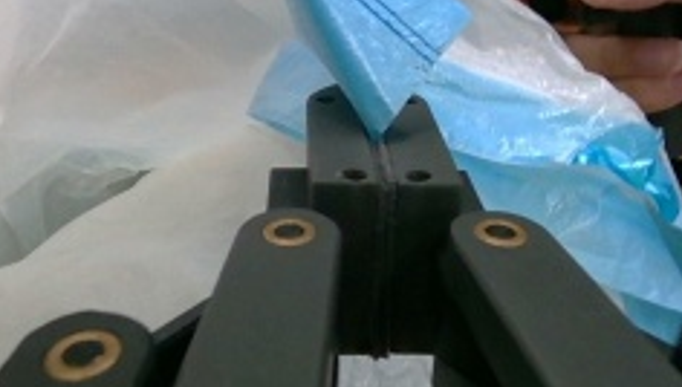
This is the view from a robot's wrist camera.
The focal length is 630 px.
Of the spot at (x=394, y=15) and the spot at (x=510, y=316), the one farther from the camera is the spot at (x=394, y=15).
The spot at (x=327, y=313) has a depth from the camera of 6.4 cm.
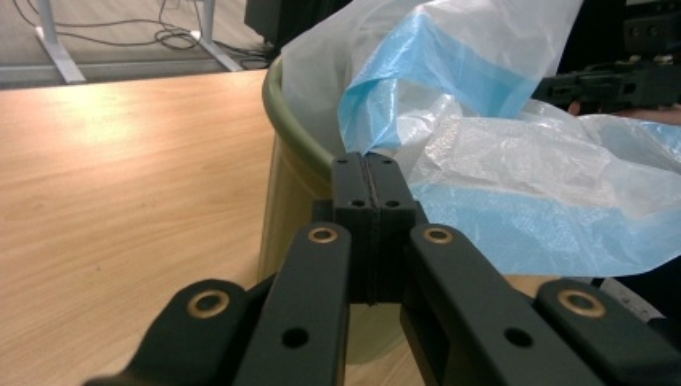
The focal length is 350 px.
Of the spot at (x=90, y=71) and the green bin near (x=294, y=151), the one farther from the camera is the spot at (x=90, y=71).
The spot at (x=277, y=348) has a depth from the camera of 4.9 cm.
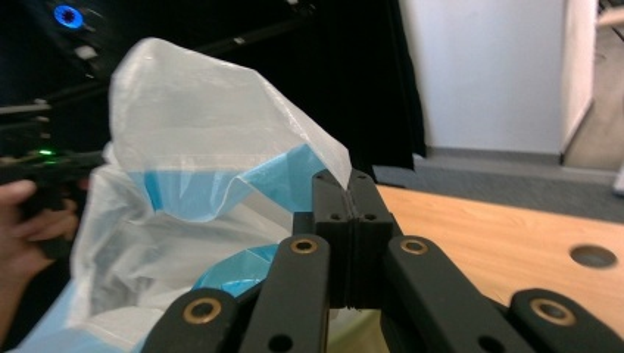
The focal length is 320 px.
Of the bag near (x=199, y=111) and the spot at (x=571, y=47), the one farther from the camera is the spot at (x=571, y=47).
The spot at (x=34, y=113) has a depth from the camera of 32.8 cm.
